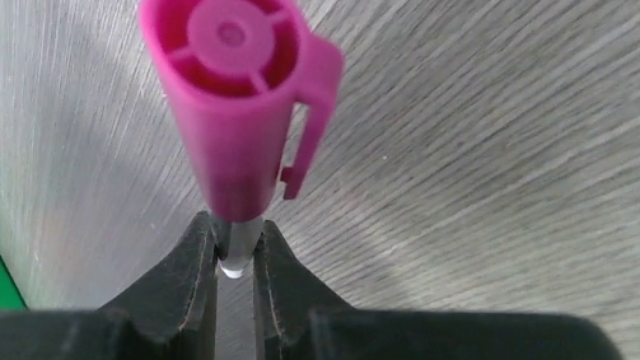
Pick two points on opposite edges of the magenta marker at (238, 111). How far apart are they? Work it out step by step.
Real size ≈ 2.2 cm
Endpoints: (181, 131), (340, 77)
Size in the image = √((340 − 181)² + (131 − 77)²) = 168 px
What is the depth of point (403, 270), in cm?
15.5
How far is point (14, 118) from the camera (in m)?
0.361
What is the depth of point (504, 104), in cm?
11.0
